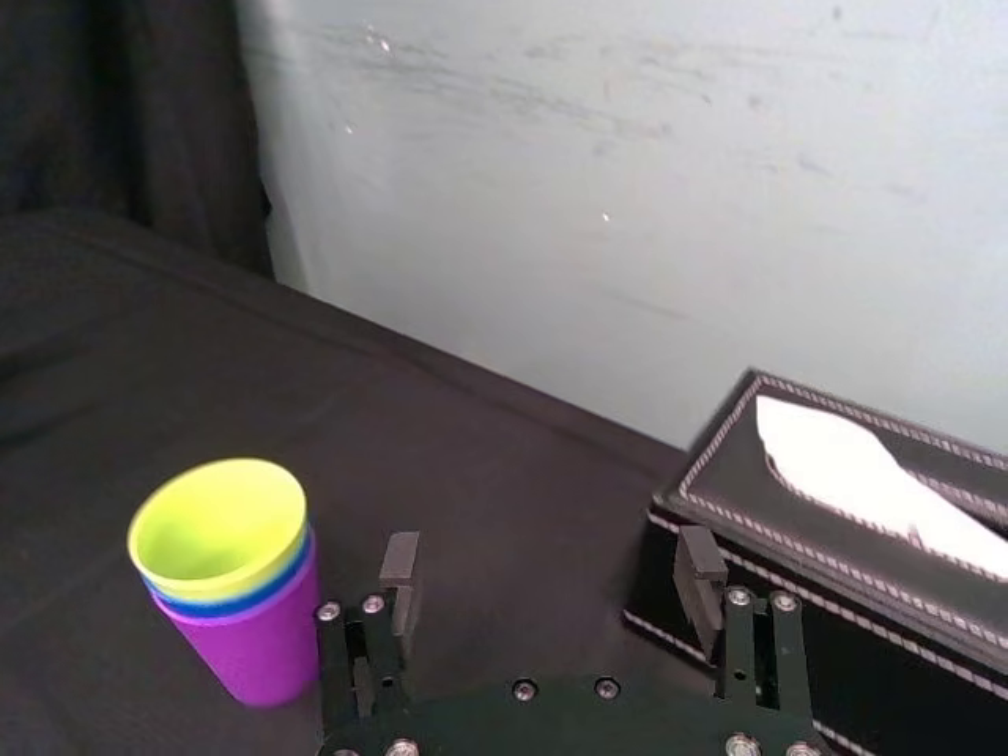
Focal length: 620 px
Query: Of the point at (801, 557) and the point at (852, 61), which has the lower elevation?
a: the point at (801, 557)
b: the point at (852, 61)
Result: a
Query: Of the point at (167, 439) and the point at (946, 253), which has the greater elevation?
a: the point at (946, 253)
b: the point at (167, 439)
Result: a
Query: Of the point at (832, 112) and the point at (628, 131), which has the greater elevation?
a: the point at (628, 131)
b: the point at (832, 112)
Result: b
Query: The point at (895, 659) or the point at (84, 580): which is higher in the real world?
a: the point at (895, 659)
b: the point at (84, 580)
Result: a
